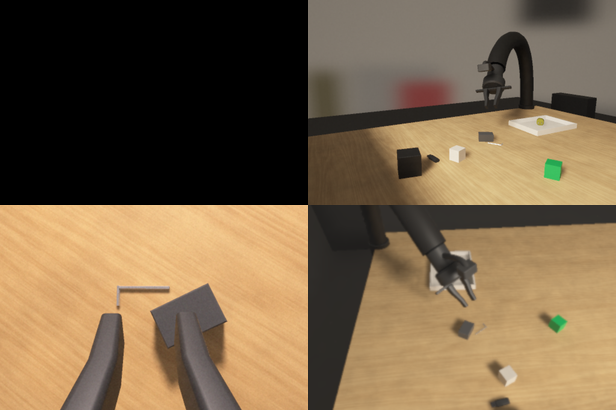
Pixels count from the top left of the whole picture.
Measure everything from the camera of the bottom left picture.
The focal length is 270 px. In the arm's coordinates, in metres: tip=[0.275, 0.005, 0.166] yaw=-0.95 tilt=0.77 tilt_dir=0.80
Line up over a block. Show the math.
Block: pixel (185, 303)
Spot straight below the gripper: (169, 321)
Offset right in the image: about 0.013 m
Offset up in the image: about 0.014 m
Image right, in the arm's axes = (cos(yaw), sin(yaw)) = (cos(-0.95), sin(-0.95)) = (0.582, -0.813)
Image up, in the arm's axes = (-sin(yaw), cos(yaw)) = (0.813, 0.582)
Move = offset right * image right + offset up * image up = 0.013 * (0.582, -0.813) + 0.014 * (0.813, 0.582) = (0.019, -0.002) m
New position = tip + move = (0.275, 0.005) + (0.019, -0.002) = (0.294, 0.003) m
Length of the move = sqrt(0.019^2 + (-0.002)^2) = 0.019 m
Already lined up (within 0.02 m)? 0.019 < 0.02, so yes
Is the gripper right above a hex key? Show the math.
Hex key: pixel (137, 287)
Spot straight below the gripper: (169, 321)
Offset right in the image: about -0.030 m
Offset up in the image: about 0.029 m
Image right, in the arm's axes = (cos(yaw), sin(yaw)) = (cos(-0.95), sin(-0.95)) = (0.582, -0.813)
Image up, in the arm's axes = (-sin(yaw), cos(yaw)) = (0.813, 0.582)
Move = offset right * image right + offset up * image up = -0.030 * (0.582, -0.813) + 0.029 * (0.813, 0.582) = (0.006, 0.041) m
New position = tip + move = (0.275, 0.005) + (0.006, 0.041) = (0.281, 0.046) m
Length of the move = sqrt(0.006^2 + 0.041^2) = 0.041 m
Lined up (within 0.02 m)? 0.041 >= 0.02, so no
